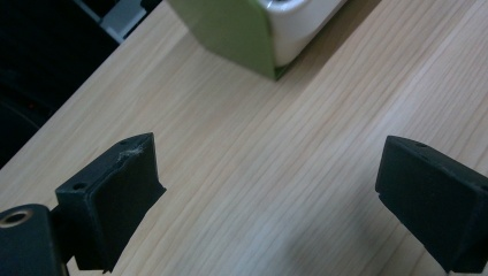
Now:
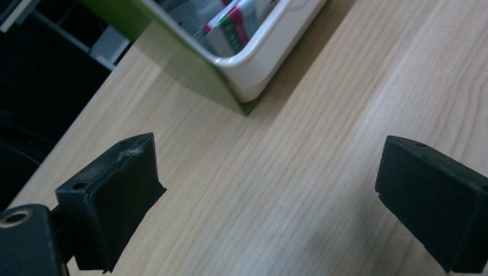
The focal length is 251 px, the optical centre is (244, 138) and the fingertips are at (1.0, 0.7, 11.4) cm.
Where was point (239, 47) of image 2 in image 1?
out of view
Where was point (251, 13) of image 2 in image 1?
out of view
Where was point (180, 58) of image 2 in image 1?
[220, 7]
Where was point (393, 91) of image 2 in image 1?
[433, 70]
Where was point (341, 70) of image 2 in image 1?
[382, 42]
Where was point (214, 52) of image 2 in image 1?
out of view
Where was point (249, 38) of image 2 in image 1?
out of view
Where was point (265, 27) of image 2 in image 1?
out of view
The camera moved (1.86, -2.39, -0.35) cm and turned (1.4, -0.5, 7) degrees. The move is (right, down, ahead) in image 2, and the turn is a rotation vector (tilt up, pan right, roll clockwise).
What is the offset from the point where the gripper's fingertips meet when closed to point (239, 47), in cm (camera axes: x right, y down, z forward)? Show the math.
Match in image 1: out of view, so can't triangulate
Estimated depth ≈ 14.0 cm
Right of the camera = (x - centre x) * depth / focal length = (239 - 244) * 14.0 / 251 = -0.3 cm
Down from the camera = (y - centre y) * depth / focal length = (47 - 138) * 14.0 / 251 = -5.1 cm
Offset = (right, down, depth) - fingertips = (-0.3, -5.1, 14.0) - (1.0, 0.7, 11.4) = (-1.3, -5.8, 2.6) cm
Between the fingers? no
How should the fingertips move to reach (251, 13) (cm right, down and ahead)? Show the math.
Match in image 1: out of view, so can't triangulate
Estimated depth ≈ 13.2 cm
Right of the camera = (x - centre x) * depth / focal length = (251 - 244) * 13.2 / 251 = 0.4 cm
Down from the camera = (y - centre y) * depth / focal length = (13 - 138) * 13.2 / 251 = -6.6 cm
Offset = (right, down, depth) - fingertips = (0.4, -6.6, 13.2) - (1.0, 0.7, 11.4) = (-0.6, -7.3, 1.8) cm
Between the fingers? no
